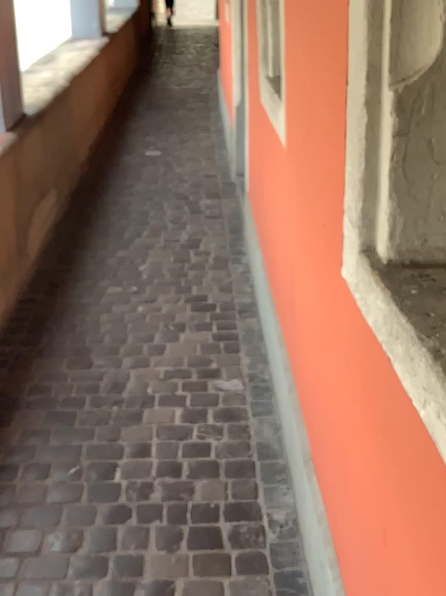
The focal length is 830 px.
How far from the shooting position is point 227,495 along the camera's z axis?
2.36m

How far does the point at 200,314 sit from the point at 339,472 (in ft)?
5.87

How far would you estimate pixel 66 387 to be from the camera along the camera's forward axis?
2916 mm

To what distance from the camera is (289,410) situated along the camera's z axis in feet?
9.10

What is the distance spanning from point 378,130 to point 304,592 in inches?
45.8

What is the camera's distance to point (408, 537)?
113 cm

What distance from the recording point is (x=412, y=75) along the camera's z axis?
1.24 m

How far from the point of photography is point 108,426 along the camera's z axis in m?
2.69

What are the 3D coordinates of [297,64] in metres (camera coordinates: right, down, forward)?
(0.15, -0.47, 1.66)

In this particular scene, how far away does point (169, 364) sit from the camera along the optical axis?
3.05 meters

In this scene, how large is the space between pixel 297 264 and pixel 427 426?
3.12 ft

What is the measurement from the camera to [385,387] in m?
1.24

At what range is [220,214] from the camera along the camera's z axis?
464cm

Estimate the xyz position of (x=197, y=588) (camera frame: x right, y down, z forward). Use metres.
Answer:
(-0.06, 0.70, 2.03)

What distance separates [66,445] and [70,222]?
2183 millimetres

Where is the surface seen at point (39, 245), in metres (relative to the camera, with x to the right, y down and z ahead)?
(-0.94, -0.27, 4.19)
